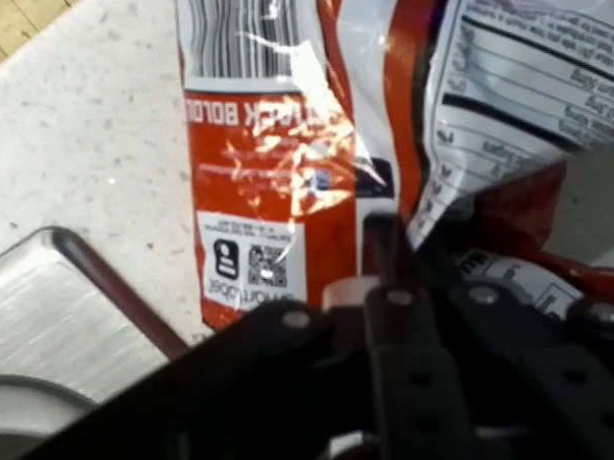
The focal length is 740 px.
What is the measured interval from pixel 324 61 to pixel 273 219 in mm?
37

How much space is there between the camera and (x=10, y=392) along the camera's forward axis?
0.23 metres

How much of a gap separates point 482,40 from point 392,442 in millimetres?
82

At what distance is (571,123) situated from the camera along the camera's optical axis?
0.459 ft

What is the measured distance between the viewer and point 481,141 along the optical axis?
0.469 feet

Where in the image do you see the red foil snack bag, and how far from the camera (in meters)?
(309, 144), 0.157 meters

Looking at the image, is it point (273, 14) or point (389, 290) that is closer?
point (389, 290)

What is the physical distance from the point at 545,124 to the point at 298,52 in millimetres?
50

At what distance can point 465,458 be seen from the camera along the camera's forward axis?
83 mm

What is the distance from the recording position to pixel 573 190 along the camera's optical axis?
0.731ft

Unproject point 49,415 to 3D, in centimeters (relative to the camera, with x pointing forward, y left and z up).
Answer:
(23.3, 8.1, -5.8)

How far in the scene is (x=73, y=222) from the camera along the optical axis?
0.707 ft

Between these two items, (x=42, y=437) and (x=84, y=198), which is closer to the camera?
(x=84, y=198)

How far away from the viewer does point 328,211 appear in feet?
0.53

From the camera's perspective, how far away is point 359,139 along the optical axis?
0.15 meters

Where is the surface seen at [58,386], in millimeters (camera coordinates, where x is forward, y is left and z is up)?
(230, 77, -48)

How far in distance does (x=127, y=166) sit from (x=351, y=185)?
3.21 inches

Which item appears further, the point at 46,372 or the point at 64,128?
the point at 46,372
